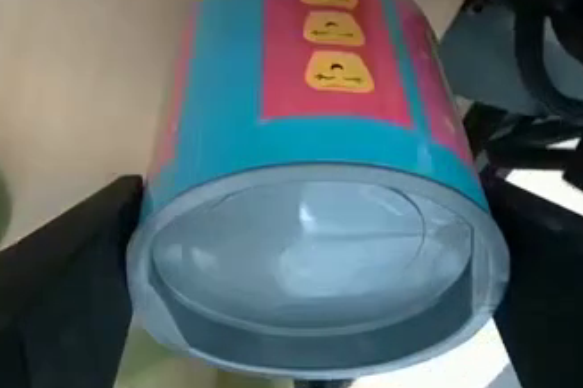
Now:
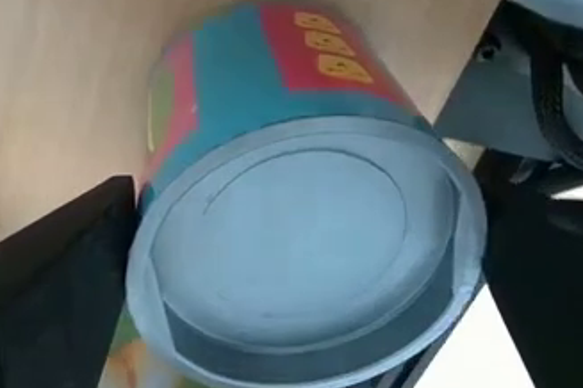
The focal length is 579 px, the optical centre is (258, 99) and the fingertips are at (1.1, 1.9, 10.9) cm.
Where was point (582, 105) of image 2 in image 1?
[559, 58]
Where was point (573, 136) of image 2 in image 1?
[553, 89]
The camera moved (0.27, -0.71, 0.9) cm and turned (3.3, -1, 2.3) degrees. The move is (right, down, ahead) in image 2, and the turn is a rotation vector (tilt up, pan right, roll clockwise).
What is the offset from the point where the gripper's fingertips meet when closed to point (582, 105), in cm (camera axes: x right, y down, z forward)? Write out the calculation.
Same point in image 1: (559, 58)
Lens distortion: small
With the camera's turn undone = (559, 58) rotated by (-3.3, 1, -2.3) degrees = (570, 79)
Disparity in y = 79 − 105 = -26 px
Pixels from centre = 79 − 99 = -20 px
Depth = (focal length × move down − pixels from centre × move ahead) ÷ disparity = (579 × (-0.71) − (-20) × 0.9) ÷ (-26) = (-411.09 − (-18)) ÷ (-26) = -393.09 ÷ (-26) = 15.1 cm
Right of the camera = (x − centre x) × depth ÷ focal length = (582 − 258) × 15.1 ÷ 579 = 8.4 cm
Down from the camera = (y − centre y) × depth ÷ focal length = (105 − 99) × 15.1 ÷ 579 = 0.2 cm
From the fingertips = (right, down, depth) − fingertips = (8.4, 0.2, 15.1) − (1.1, 1.9, 10.9) = (7.3, -1.7, 4.2) cm
Between the fingers? no
